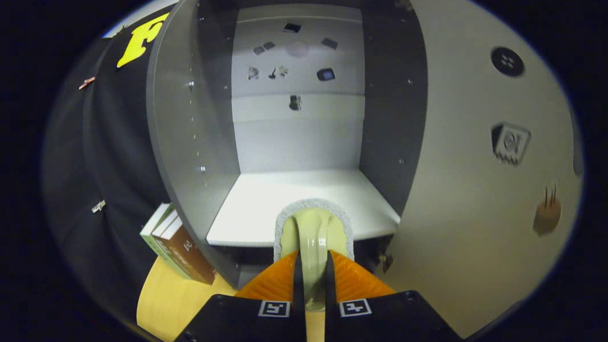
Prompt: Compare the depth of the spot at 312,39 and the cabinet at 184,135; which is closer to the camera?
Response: The cabinet at 184,135

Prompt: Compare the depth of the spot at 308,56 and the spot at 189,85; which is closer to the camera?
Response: The spot at 189,85

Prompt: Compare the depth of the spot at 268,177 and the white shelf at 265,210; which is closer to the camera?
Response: The white shelf at 265,210

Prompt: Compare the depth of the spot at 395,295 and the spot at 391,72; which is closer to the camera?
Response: The spot at 395,295

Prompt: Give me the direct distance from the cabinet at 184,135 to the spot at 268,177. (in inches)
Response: 11.2 in

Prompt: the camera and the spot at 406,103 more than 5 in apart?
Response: Yes

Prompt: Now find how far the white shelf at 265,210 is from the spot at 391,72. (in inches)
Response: 16.1 in

